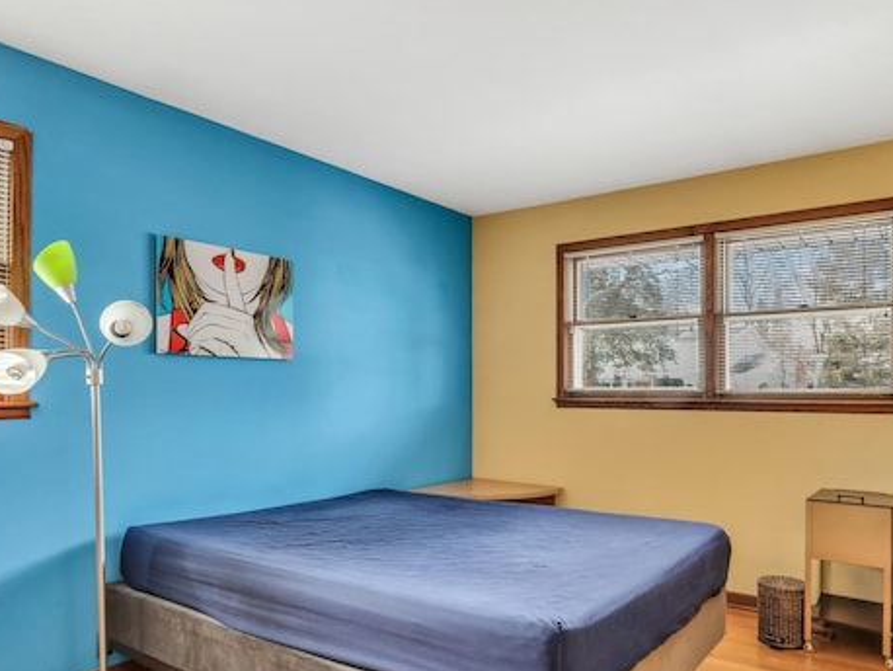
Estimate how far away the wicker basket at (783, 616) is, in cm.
330.7
